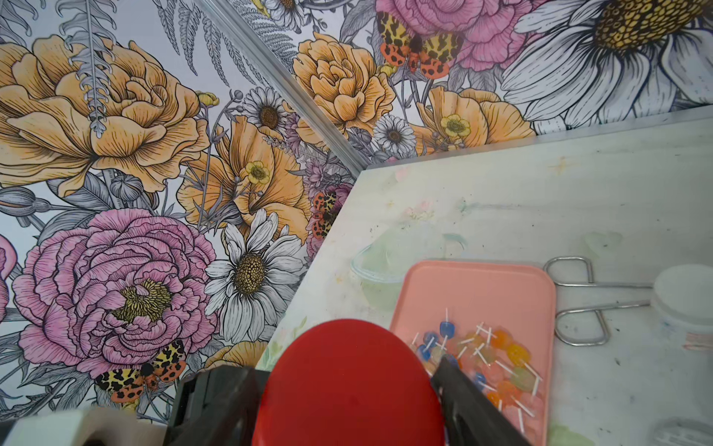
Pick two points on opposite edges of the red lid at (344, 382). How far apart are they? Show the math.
Actual span ≈ 5.5 cm
Edge pixels: (267, 382), (429, 382)
Span in the image = 429 − 267 = 162 px
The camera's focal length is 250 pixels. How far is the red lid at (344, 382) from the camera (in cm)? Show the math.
Distance from the camera = focal length × actual span ÷ span in the image = 250 × 5.5 ÷ 162 = 8.5 cm
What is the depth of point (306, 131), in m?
0.728
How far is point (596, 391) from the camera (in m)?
0.251
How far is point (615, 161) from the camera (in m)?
0.347
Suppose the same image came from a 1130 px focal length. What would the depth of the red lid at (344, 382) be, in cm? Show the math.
Distance from the camera = focal length × actual span ÷ span in the image = 1130 × 5.5 ÷ 162 = 38.4 cm
